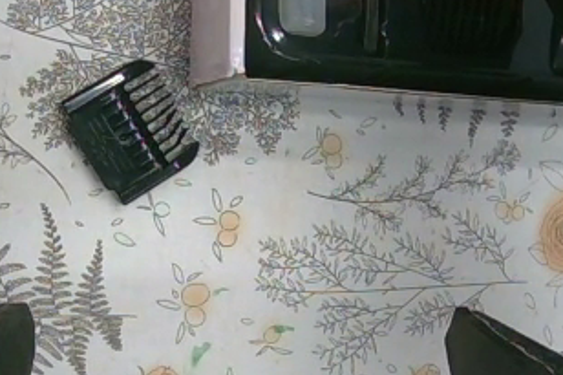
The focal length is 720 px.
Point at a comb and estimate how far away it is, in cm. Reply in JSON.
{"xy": [125, 123], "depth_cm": 29.5}
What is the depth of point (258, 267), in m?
0.333
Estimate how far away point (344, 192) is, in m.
0.343
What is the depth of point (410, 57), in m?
0.286
